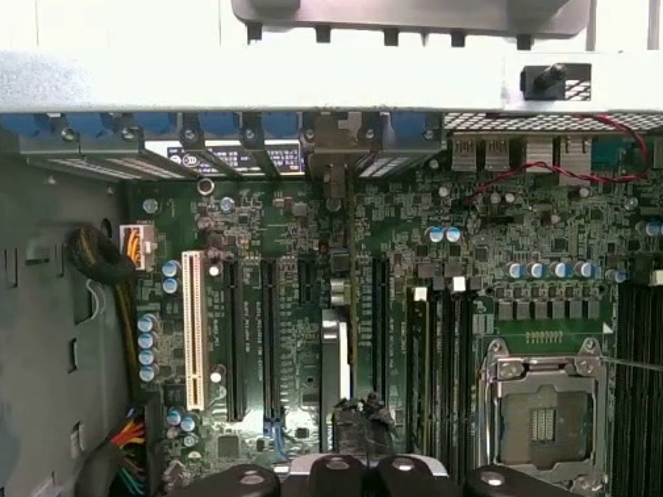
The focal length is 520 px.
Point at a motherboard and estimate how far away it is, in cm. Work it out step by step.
Location: (440, 301)
Edge pixels: (139, 321), (625, 326)
Apparent span = √((625 - 139)² + (326 - 321)²) = 486 px
True span ≈ 27.4 cm
Depth = focal length · true span / apparent span = 520 · 27.4 / 486 = 29.3 cm
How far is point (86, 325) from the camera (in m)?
0.242
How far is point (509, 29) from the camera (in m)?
0.304
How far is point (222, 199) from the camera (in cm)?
28.3
